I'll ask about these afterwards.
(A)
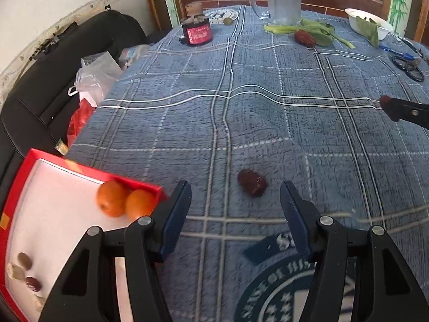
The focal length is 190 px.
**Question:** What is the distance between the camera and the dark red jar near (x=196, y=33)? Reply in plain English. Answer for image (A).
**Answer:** The camera is 33.3 cm from the dark red jar near (x=196, y=33).

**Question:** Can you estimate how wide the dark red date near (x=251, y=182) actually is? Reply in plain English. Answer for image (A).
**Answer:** It's about 2.7 cm across.

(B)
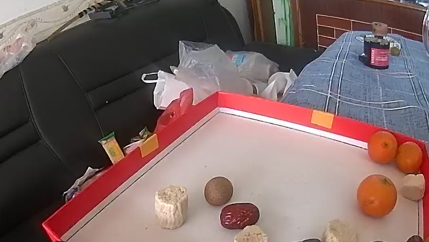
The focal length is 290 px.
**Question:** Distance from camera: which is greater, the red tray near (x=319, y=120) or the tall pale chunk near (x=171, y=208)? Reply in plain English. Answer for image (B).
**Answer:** The red tray lies farther out.

